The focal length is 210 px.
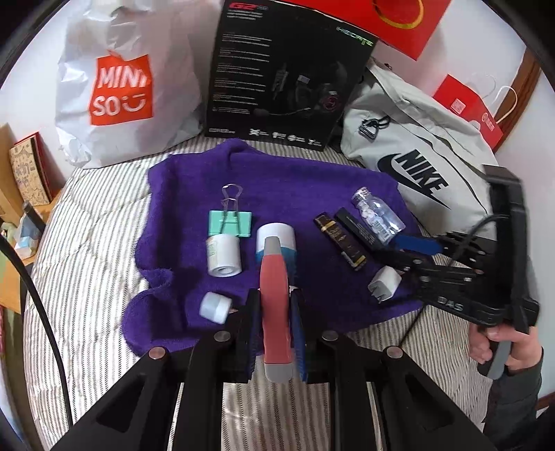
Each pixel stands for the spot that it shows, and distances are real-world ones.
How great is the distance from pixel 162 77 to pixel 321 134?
26.1cm

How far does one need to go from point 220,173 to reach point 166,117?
10.9 centimetres

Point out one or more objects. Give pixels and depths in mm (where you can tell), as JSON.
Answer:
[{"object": "grey Nike bag", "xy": [416, 163], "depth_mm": 269}, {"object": "striped bed cover", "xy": [87, 243]}, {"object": "purple towel", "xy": [294, 180], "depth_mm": 274}, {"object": "white Miniso bag", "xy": [121, 83]}, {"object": "green binder clip", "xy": [229, 222], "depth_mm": 211}, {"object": "black headset box", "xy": [287, 76], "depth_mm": 228}]

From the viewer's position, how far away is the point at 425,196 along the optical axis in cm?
28.3

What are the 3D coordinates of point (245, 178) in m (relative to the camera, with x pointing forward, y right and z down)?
(0.253, -0.036, -0.077)

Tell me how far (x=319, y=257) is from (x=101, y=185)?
0.305m

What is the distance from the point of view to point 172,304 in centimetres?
15.7

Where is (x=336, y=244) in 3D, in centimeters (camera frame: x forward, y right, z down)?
(23.7, 7.2, 0.4)

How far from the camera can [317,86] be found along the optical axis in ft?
0.798

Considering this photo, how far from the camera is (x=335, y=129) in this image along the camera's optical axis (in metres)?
0.344

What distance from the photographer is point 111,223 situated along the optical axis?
0.641 feet

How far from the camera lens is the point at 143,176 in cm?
23.8

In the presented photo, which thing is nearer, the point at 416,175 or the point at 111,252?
the point at 111,252

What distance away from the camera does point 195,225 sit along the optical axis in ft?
0.701

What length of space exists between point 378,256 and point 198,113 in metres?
0.315

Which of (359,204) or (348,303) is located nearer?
(348,303)

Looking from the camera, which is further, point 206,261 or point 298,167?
point 298,167

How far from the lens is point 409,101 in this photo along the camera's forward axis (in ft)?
0.703
